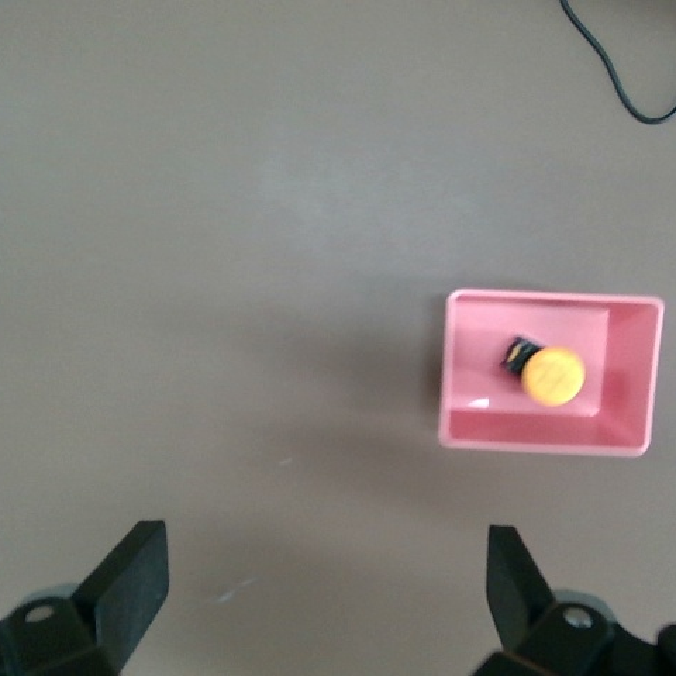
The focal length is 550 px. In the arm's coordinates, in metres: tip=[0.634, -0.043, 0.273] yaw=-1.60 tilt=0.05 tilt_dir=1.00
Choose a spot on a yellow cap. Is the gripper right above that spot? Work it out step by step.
Yellow cap: pixel (554, 373)
Spot straight below the gripper: (366, 381)
Offset right in the image ≈ 0.127 m
Offset up in the image ≈ 0.018 m
Image right, in the arm's axes = (cos(yaw), sin(yaw)) = (cos(-1.60), sin(-1.60)) = (-0.029, -1.000)
Image up, in the arm's axes = (-sin(yaw), cos(yaw)) = (1.000, -0.029)
Move = offset right × image right + offset up × image up = 0.127 × (-0.029, -1.000) + 0.018 × (1.000, -0.029) = (0.014, -0.128) m
New position = tip + move = (0.634, -0.043) + (0.014, -0.128) = (0.648, -0.171) m
Length of the move = √(0.014² + (-0.128)²) = 0.129 m
Lined up (within 0.02 m)? 0.129 ≥ 0.02, so no
